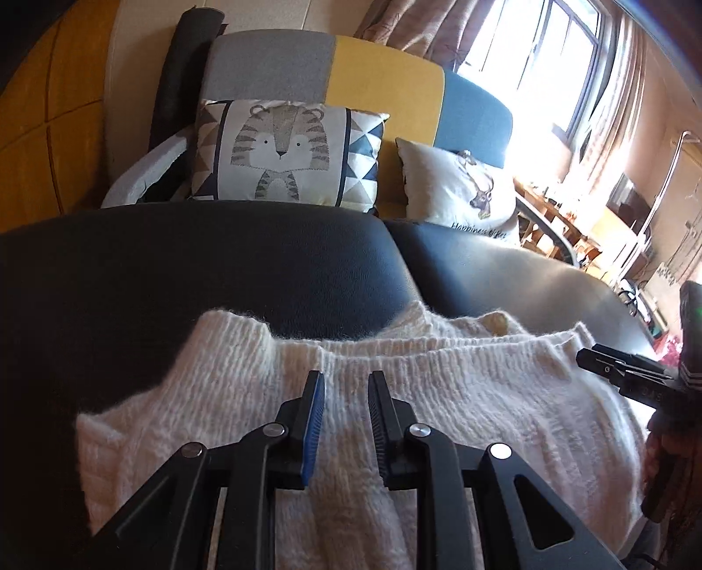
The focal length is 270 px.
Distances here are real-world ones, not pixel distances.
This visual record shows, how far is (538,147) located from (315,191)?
4.465ft

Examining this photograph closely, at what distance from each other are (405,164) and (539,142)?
1.086 meters

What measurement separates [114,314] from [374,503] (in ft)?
0.742

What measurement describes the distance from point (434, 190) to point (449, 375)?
675 mm

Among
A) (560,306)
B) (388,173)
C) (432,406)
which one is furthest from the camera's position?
(388,173)

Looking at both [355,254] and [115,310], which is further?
[355,254]

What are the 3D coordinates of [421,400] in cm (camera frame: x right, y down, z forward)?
(4.4, 5.5, 14.4)

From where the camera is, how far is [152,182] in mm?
393

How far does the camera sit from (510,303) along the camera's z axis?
294mm

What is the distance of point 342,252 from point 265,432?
22.2 centimetres

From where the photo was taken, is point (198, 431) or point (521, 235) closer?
point (198, 431)

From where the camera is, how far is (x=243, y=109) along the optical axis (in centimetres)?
51.6

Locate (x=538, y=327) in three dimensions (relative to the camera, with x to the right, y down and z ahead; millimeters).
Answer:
(244, 28, 276)

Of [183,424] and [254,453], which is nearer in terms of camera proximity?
[254,453]

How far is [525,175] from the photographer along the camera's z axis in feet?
3.617

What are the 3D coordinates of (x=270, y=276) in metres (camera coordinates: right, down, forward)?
(-0.065, -0.026, 0.229)

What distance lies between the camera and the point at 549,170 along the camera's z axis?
109.4 centimetres

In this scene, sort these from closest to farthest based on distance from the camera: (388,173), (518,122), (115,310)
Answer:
(115,310) < (388,173) < (518,122)

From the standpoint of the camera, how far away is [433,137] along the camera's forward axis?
28.89 inches

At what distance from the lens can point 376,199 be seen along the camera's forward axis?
0.779m

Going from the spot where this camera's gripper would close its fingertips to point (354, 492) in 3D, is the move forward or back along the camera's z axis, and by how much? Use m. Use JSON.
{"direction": "back", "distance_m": 0.032}

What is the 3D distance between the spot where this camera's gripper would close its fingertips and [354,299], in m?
0.111

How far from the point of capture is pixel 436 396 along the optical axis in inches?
5.73

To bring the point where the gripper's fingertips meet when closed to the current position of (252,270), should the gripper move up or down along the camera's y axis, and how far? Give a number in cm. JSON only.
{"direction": "up", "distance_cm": 6.6}

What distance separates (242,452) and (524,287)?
403 millimetres

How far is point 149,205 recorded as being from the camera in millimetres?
265

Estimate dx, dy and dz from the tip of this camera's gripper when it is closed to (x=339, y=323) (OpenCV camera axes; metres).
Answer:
(-0.004, -0.021, 0.081)
